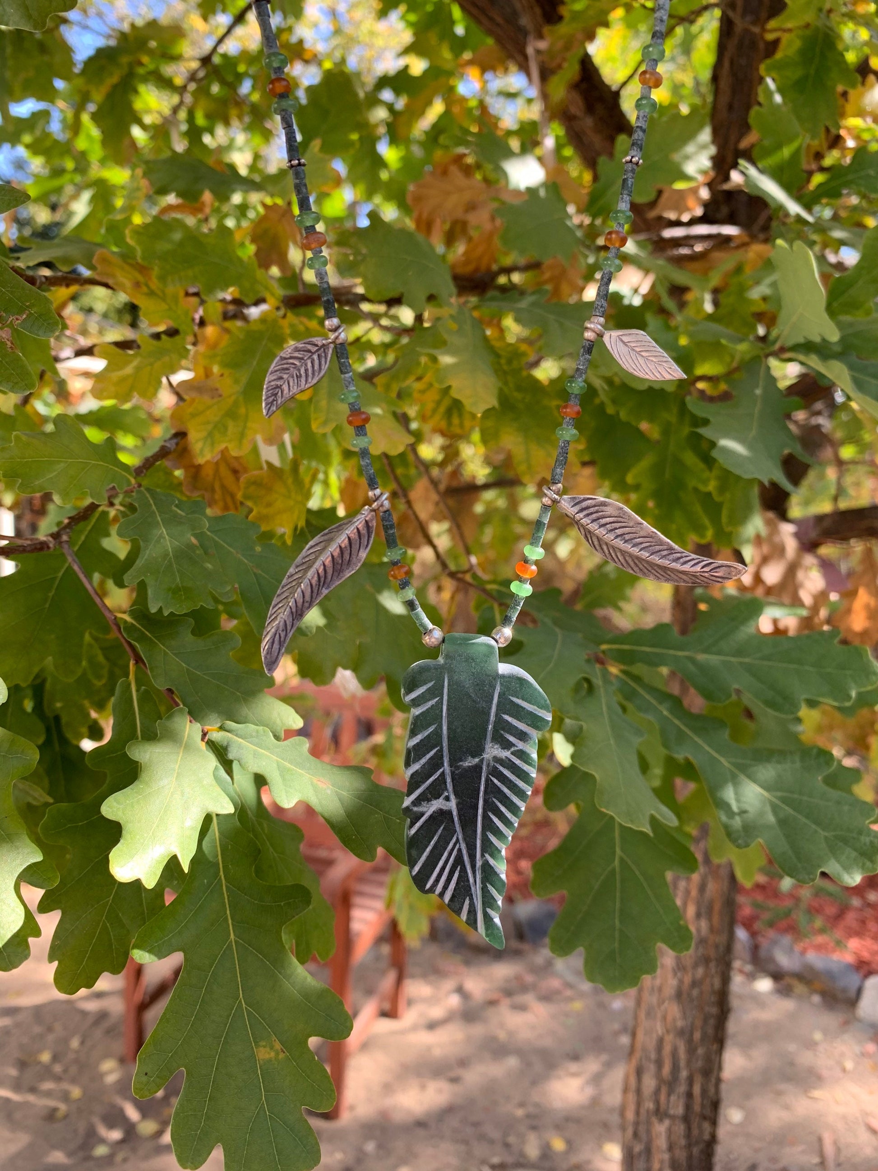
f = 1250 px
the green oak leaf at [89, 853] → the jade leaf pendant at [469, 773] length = 9.7 cm
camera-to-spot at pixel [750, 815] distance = 35.1 cm
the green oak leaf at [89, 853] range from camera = 30.1 cm
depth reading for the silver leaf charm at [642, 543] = 28.7 cm
